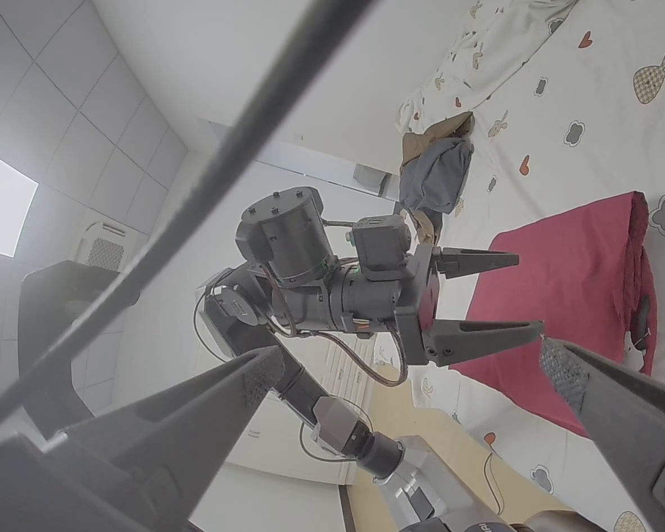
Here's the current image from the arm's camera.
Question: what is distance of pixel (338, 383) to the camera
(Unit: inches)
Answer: around 115.8 in

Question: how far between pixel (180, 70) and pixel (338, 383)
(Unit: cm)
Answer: around 311.0 cm

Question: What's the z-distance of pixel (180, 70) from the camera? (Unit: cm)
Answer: around 196.5 cm

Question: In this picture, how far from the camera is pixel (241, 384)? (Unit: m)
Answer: around 0.085 m

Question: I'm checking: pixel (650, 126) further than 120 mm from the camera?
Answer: yes

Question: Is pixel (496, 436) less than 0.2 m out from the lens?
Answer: no

